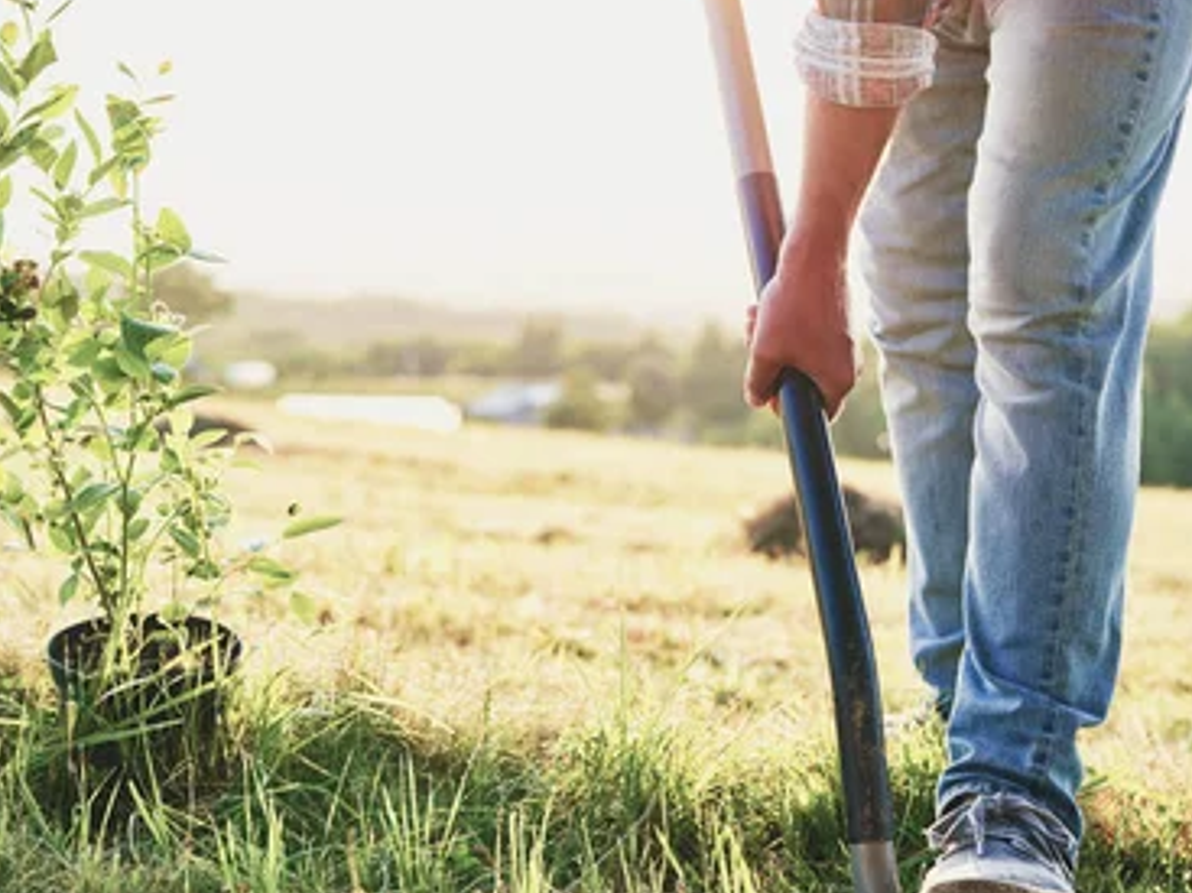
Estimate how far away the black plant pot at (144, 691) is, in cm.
259.0
